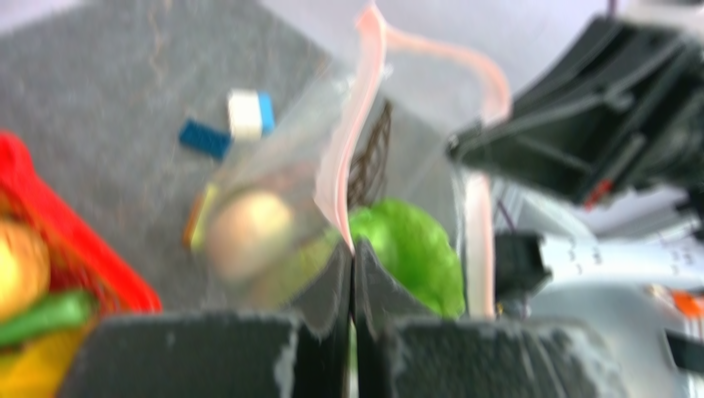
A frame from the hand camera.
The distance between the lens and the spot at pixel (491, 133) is 193 millimetres.
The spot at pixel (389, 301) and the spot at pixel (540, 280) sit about 421 millimetres from each other.
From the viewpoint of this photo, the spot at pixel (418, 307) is 78 millimetres away.
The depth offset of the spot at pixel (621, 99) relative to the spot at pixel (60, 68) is -309 millimetres.
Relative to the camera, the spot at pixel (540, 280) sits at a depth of 437 millimetres.
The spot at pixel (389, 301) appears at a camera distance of 83 millimetres.
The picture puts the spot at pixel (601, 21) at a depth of 206 millimetres.
